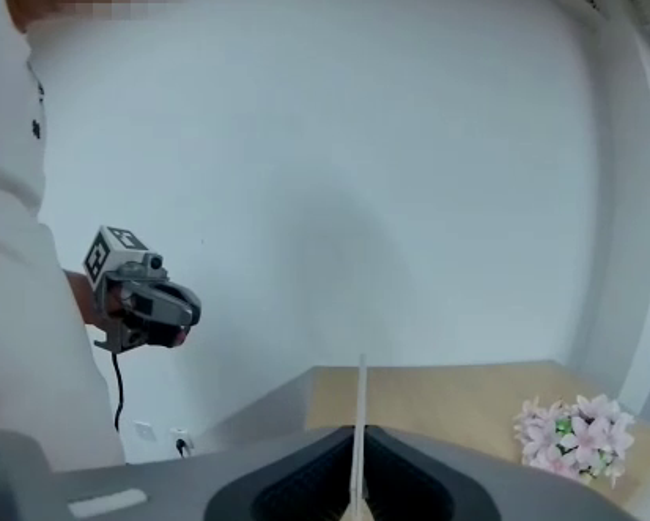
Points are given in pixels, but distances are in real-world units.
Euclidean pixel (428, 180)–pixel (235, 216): 56.7 cm
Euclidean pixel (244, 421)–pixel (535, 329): 114.5 cm
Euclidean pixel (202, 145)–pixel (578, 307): 150.2 cm
